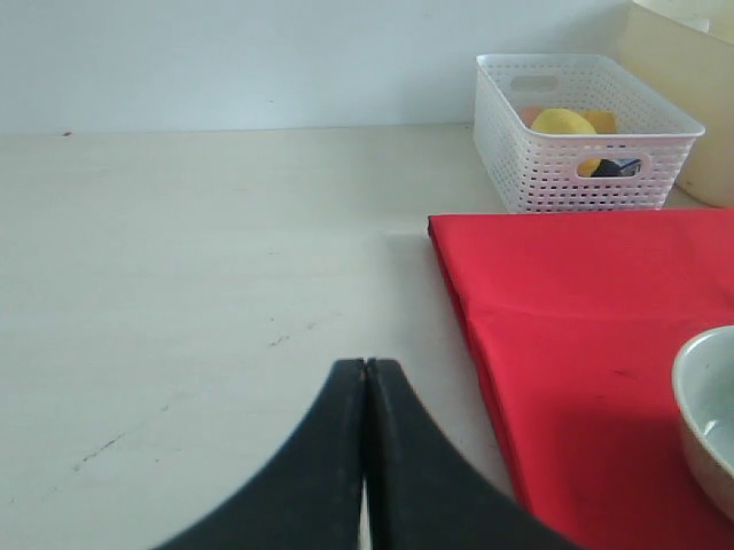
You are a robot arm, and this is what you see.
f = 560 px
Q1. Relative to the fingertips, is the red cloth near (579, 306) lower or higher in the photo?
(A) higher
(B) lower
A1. (A) higher

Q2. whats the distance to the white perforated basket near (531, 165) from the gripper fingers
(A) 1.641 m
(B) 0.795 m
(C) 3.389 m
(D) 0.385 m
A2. (D) 0.385 m

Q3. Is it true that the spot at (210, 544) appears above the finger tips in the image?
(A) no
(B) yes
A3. (A) no

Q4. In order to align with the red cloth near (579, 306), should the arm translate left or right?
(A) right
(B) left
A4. (A) right

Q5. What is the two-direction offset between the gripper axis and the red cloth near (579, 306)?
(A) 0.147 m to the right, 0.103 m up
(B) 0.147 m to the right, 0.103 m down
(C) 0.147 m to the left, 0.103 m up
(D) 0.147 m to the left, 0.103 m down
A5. (B) 0.147 m to the right, 0.103 m down

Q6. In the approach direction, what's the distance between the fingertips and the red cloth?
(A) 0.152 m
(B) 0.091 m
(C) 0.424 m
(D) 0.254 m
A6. (D) 0.254 m

